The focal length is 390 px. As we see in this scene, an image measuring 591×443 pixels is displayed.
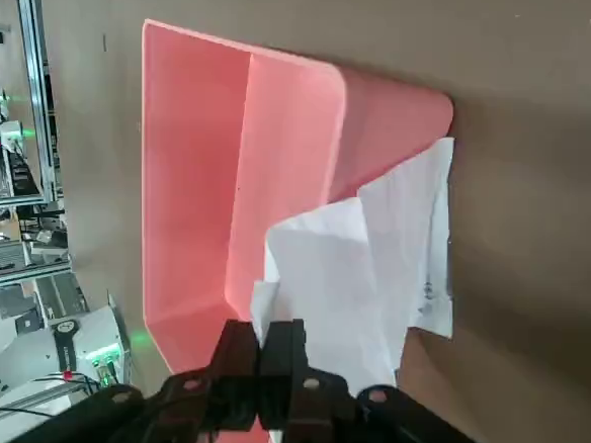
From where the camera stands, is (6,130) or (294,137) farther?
(6,130)

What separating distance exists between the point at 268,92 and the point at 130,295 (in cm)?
69.4

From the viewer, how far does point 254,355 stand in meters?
0.12

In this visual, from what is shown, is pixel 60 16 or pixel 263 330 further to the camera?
pixel 60 16

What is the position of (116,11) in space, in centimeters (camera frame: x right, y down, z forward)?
(-30.8, -36.2, 66.0)

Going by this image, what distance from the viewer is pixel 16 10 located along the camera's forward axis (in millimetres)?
1663

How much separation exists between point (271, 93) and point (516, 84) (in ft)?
0.70

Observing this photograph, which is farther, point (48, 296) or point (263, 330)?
point (48, 296)

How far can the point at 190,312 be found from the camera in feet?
1.53

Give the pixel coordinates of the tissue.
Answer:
(346, 264)

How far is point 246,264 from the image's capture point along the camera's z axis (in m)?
0.44

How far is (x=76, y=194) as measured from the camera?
122.2cm

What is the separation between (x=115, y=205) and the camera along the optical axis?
859 millimetres

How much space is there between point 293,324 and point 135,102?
62.3cm

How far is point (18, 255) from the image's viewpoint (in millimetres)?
4397

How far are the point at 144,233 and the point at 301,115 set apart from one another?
19.6 cm

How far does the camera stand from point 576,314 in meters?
0.20

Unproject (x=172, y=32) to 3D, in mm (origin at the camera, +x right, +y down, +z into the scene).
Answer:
(-103, -158, 323)
